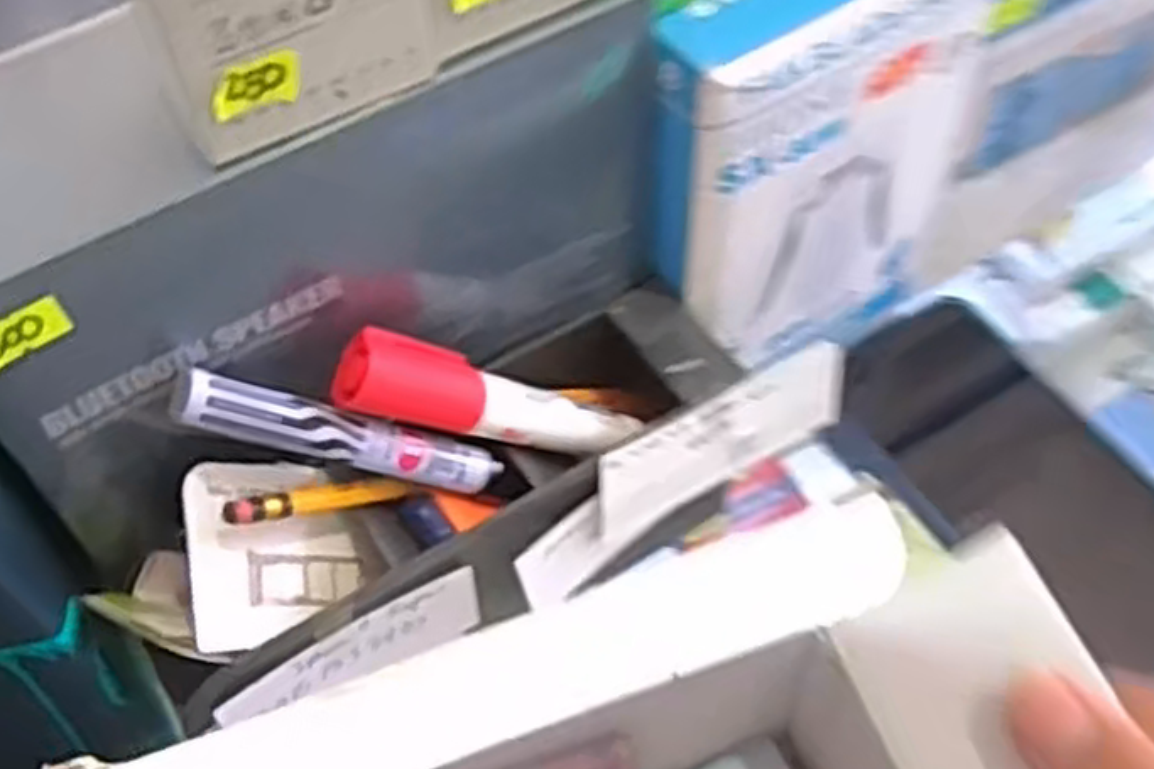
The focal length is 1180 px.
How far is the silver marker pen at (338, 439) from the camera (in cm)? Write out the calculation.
Edges: (173, 393), (493, 483)
Actual span parallel to the image plane ~ 9.5 cm
Span in the image = sqrt((493 - 173)**2 + (483 - 393)**2) = 332 px
Distance from the camera = focal length * actual span / span in the image = 1180 * 9.5 / 332 = 33.8 cm
